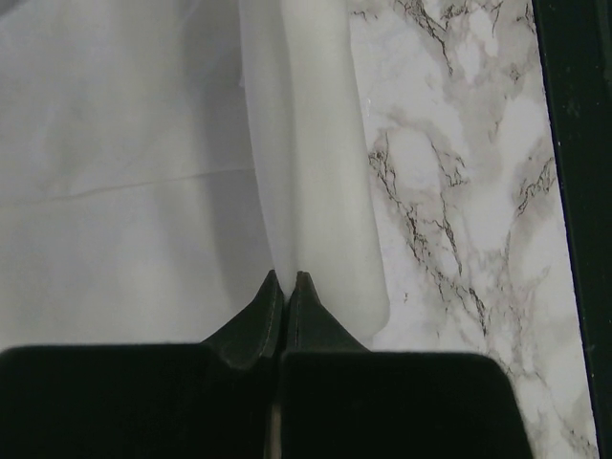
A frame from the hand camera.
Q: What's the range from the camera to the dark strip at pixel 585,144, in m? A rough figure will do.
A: 0.23 m
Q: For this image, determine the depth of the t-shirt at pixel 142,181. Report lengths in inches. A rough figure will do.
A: 7 in
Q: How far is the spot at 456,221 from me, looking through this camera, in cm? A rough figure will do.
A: 21 cm
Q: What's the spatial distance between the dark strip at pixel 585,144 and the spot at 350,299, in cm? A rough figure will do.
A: 18 cm
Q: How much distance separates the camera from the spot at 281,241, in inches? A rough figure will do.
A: 7 in
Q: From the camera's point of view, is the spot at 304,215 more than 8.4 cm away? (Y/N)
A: Y
